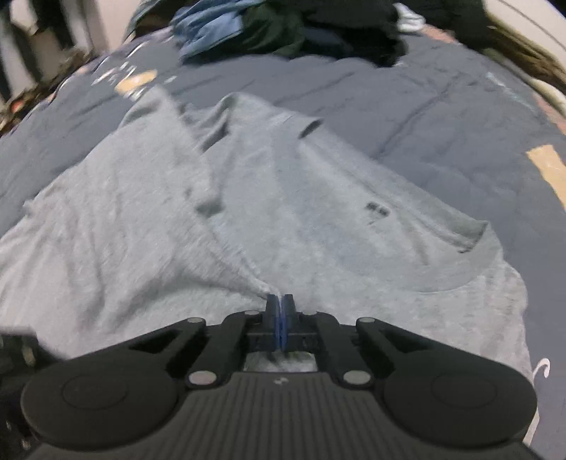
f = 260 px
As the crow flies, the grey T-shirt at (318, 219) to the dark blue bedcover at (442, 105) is two hundred ninety millimetres.
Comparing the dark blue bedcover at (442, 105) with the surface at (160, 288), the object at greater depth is the dark blue bedcover at (442, 105).
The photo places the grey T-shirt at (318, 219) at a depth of one hundred eighty millimetres.
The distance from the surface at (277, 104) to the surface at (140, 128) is one hundred forty-one millimetres.
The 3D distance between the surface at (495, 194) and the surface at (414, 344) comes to two hundred fifty-four millimetres.
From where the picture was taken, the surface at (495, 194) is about two hundred fifteen millimetres away.
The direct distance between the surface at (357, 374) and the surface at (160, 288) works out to one hundred thirty-four millimetres.
